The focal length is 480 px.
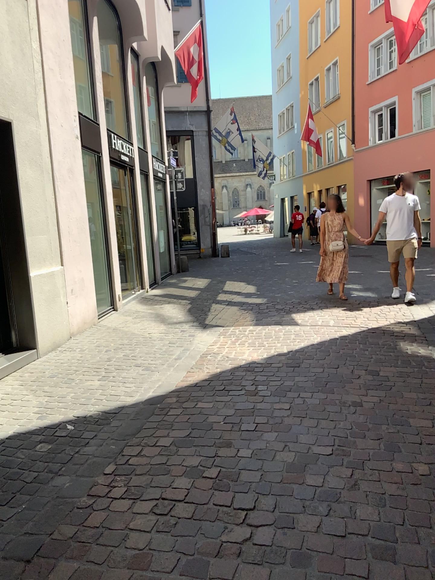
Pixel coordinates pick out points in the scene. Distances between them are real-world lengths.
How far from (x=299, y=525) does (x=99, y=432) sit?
1.56m

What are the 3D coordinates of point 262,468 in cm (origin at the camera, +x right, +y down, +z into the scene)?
(23, 96, 256)

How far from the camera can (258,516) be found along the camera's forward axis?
2174 millimetres

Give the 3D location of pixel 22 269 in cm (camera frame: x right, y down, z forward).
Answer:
(-201, -19, 497)

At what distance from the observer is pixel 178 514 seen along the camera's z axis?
223cm

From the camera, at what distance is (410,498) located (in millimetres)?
2268

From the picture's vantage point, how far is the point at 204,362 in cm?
493

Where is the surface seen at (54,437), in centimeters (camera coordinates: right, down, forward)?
(-105, 96, 312)

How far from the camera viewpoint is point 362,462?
2588 millimetres

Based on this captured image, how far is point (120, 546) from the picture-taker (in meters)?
2.06

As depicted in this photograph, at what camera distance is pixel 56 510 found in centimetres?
237

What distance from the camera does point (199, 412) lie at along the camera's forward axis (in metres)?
3.38

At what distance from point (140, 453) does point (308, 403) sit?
1.24m

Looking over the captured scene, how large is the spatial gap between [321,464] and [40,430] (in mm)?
1827

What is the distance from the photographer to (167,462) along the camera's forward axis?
271 cm

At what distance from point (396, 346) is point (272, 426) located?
7.15 ft
